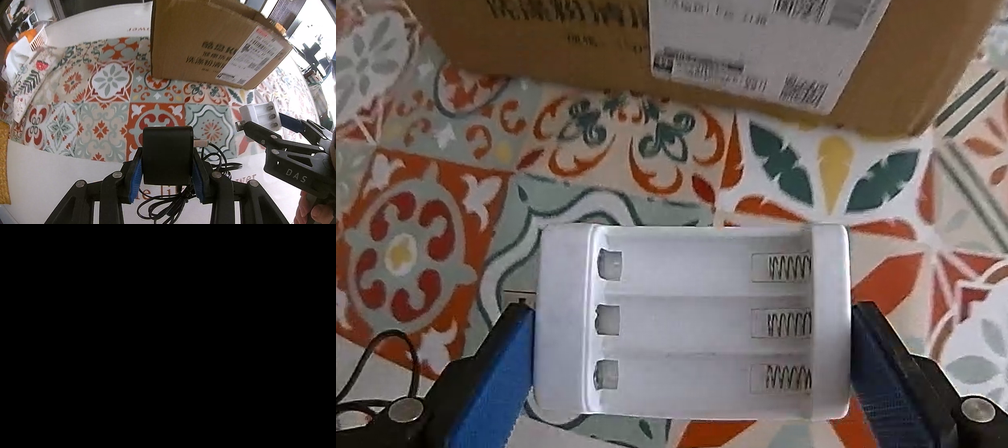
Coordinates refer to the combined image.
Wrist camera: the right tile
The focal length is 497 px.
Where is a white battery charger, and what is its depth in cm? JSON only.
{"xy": [692, 318], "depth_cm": 11.5}
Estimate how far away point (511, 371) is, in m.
0.095
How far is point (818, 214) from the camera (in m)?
0.197
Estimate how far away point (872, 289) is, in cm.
18.3
